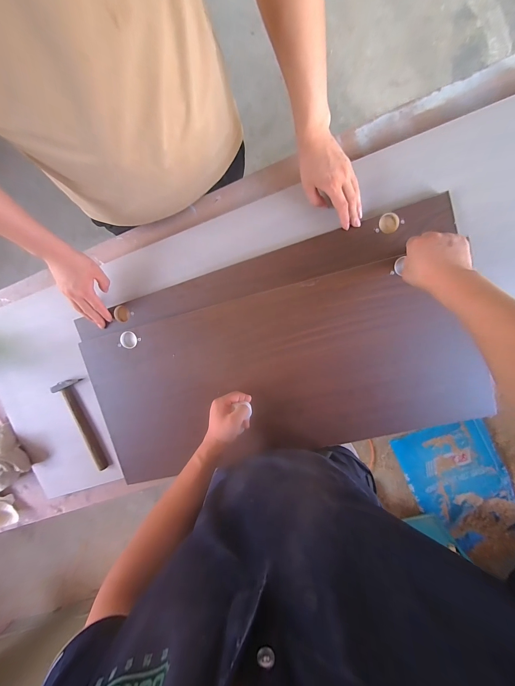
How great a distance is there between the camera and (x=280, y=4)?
0.999 feet

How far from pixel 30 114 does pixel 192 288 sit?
310mm

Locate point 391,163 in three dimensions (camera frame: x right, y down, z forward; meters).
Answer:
(0.263, -0.353, 0.486)

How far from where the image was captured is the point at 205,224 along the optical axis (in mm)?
508

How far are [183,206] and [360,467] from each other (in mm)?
659

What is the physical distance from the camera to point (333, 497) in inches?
11.34

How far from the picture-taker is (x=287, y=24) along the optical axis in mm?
316

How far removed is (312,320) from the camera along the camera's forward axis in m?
0.50

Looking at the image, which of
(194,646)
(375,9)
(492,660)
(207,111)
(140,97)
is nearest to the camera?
(492,660)

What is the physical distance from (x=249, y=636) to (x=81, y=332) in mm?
602

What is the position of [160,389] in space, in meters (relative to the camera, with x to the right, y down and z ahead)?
(-0.218, 0.104, 0.559)

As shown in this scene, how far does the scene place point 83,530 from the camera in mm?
1735

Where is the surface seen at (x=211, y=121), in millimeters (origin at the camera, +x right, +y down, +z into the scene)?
(-73, -348, 387)

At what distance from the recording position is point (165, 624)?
0.19 metres

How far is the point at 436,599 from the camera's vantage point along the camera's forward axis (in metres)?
0.17

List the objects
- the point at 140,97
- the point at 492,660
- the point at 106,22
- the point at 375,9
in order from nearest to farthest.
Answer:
the point at 492,660 < the point at 106,22 < the point at 140,97 < the point at 375,9

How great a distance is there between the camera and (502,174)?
17.86 inches

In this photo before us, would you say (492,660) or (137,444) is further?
(137,444)

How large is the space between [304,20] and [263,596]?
24.42 inches

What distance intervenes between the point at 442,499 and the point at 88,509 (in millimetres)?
2282

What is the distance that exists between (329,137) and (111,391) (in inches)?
25.92

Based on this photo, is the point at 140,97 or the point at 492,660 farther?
the point at 140,97

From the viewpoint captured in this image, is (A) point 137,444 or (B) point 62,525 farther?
(B) point 62,525
